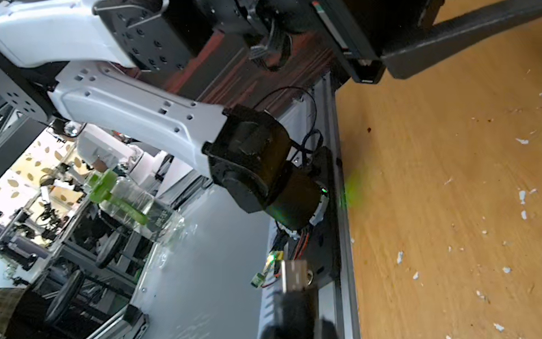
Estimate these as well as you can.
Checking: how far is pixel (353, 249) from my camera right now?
15.4in.
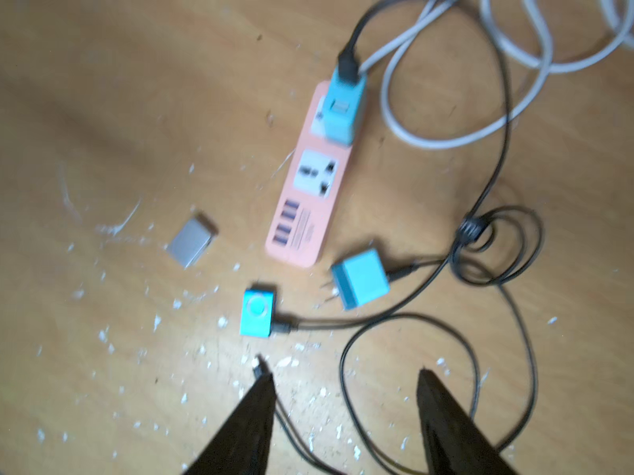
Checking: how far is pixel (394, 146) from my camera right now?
10.2in.
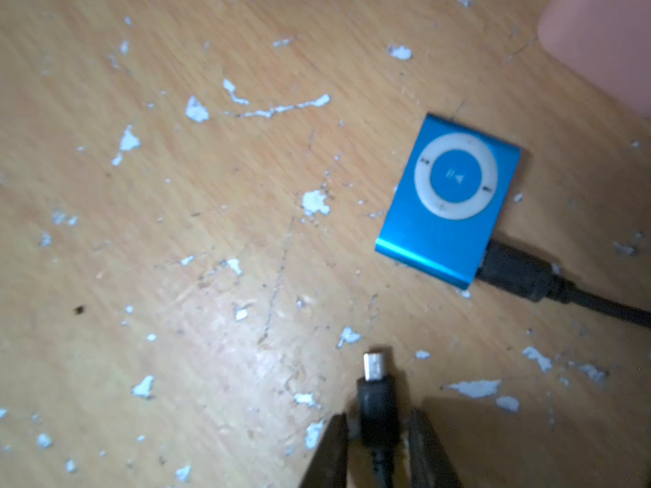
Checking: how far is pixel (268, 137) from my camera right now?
4.3in.
